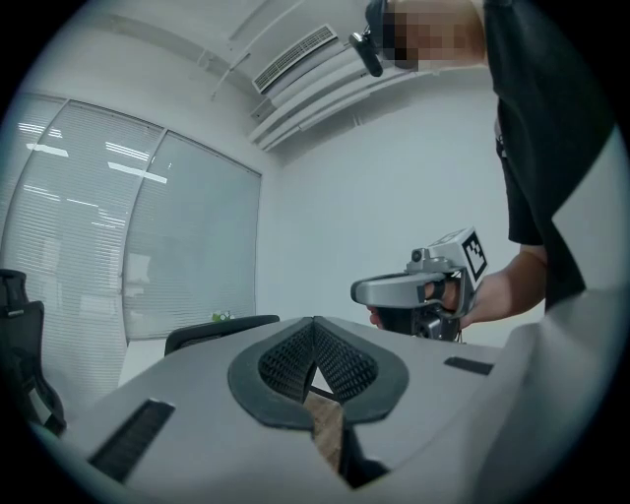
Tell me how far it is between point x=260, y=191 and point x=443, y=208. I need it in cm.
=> 171.4cm
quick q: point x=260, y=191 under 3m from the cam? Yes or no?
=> yes
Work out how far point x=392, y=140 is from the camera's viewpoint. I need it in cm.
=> 106.5cm
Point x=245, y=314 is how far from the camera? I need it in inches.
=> 49.8in
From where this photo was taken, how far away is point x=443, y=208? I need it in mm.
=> 814mm
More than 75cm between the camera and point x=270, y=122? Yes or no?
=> yes
